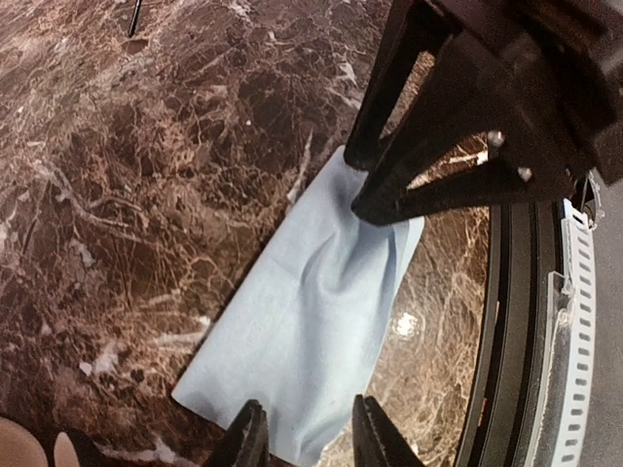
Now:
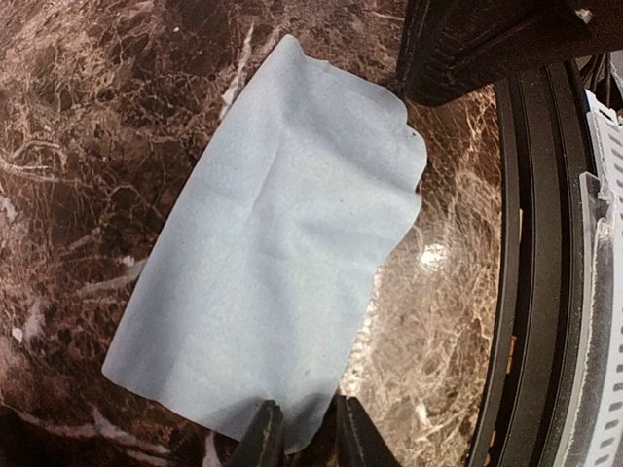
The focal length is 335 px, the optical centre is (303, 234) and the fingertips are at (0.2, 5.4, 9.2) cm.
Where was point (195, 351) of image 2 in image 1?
[251, 385]
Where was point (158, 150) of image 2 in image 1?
[234, 233]
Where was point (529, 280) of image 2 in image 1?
[499, 356]
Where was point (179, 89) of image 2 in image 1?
[252, 182]
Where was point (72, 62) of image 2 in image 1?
[152, 130]
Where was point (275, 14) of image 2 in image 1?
[330, 124]
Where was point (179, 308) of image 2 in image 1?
[244, 351]
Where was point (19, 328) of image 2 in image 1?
[89, 363]
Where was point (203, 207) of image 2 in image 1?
[271, 277]
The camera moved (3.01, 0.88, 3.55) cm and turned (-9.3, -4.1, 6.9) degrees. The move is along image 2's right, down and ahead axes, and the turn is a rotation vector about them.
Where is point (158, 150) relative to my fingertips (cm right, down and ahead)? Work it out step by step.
Match in image 1: (234, 233)
Lens distortion: too large to triangulate
Estimated depth ≈ 10.7 cm
Right of the camera ≈ -5.1 cm
Down from the camera ≈ -2.9 cm
From the fingertips = (right, down, depth) - fingertips = (-5.1, -2.9, 10.7) - (0.2, 5.4, 9.2) = (-5.3, -8.3, 1.5) cm
Is that point where the fingertips would close? no
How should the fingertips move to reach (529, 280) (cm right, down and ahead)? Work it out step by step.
Match in image 1: (499, 356)
Lens distortion: too large to triangulate
Estimated depth ≈ 11.8 cm
Right of the camera ≈ 9.5 cm
Down from the camera ≈ 1.9 cm
From the fingertips = (right, down, depth) - fingertips = (9.5, 1.9, 11.8) - (0.2, 5.4, 9.2) = (9.3, -3.5, 2.6) cm
Is that point where the fingertips would close? no
